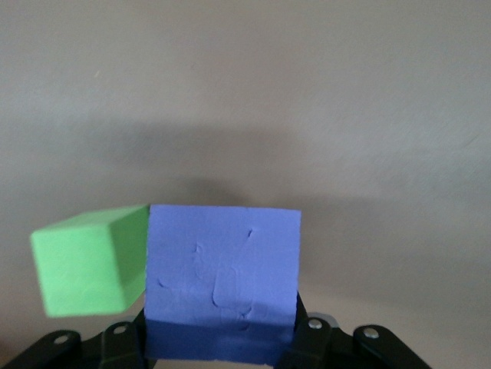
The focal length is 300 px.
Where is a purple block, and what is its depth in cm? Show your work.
Pixel: (220, 301)
Opposite edges: (147, 280), (297, 288)
Span in the image = √((297 - 147)² + (288 - 280)²) = 150 px
Real span ≈ 6.0 cm
Distance from the camera = focal length · real span / span in the image = 300 · 6.0 / 150 = 12.0 cm
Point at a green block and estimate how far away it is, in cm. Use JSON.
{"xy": [90, 254], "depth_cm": 19.0}
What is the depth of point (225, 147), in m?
0.234
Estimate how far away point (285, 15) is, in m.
0.215
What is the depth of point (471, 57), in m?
0.203
